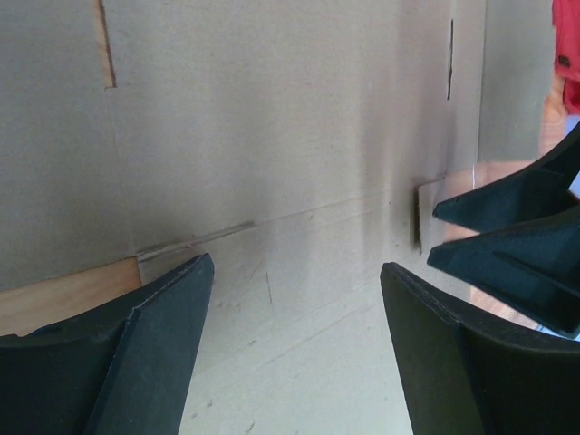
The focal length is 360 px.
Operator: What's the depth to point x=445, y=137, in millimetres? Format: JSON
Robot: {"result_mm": 294}
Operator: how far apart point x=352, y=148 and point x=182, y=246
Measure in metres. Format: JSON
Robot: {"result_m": 0.117}
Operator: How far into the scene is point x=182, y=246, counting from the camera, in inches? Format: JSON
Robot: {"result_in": 5.8}
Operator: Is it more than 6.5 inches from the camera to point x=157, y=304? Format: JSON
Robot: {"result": false}
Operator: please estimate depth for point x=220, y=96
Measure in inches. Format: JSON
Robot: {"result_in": 5.9}
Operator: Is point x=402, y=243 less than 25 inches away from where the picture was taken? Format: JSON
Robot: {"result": true}
